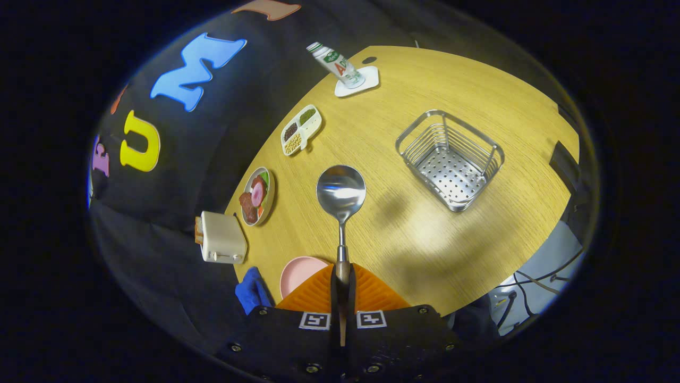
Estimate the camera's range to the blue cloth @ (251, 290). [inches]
13.1 inches.
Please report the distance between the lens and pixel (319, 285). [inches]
4.1 inches.
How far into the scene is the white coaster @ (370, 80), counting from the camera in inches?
15.2 inches.
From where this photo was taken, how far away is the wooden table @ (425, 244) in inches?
8.4 inches.
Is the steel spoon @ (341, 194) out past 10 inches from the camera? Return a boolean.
False
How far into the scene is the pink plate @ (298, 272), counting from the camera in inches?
11.8 inches.
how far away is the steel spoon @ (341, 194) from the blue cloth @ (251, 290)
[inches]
15.9 inches.
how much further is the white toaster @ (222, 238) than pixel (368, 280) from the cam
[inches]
12.3 inches.
